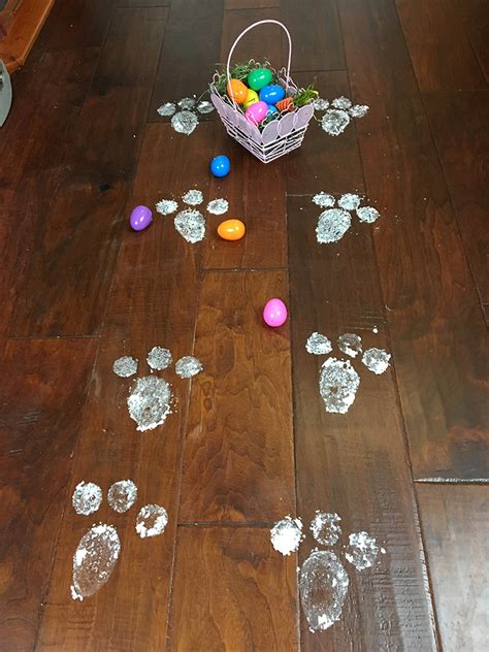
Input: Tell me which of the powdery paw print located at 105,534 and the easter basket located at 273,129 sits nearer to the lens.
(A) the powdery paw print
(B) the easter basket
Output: A
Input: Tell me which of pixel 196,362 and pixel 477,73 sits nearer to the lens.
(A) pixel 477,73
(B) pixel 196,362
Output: B
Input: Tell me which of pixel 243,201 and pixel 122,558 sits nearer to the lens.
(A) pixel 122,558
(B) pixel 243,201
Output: A
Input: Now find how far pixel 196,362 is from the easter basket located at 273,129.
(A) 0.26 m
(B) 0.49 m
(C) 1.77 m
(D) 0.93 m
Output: B
